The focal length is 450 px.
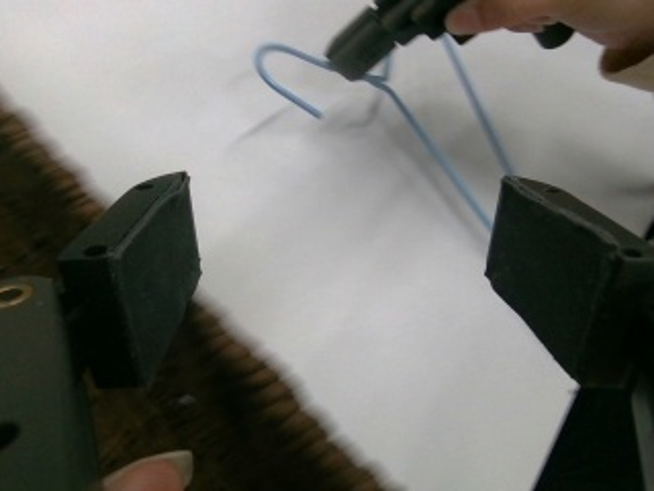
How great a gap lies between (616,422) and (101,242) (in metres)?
0.28

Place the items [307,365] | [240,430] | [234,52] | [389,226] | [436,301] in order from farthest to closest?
[234,52] > [389,226] > [436,301] > [307,365] > [240,430]

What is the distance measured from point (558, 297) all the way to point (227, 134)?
24.3 centimetres

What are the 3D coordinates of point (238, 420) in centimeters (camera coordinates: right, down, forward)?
(-2.5, 4.9, 12.3)

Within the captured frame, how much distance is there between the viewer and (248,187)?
0.884 feet

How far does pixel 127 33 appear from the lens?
1.030 feet

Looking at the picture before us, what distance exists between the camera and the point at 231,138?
0.942 feet

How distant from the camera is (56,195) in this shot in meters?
0.11

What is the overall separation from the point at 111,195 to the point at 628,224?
361 mm

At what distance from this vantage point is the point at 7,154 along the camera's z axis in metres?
0.12

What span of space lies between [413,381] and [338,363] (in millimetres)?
41

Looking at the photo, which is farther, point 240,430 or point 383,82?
point 383,82

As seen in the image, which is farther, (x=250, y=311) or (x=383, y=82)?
(x=383, y=82)

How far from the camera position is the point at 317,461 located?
9.1 cm

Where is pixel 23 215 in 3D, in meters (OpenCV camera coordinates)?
(-0.152, -0.015, 0.218)

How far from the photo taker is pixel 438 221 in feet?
0.96

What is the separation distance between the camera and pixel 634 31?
240mm
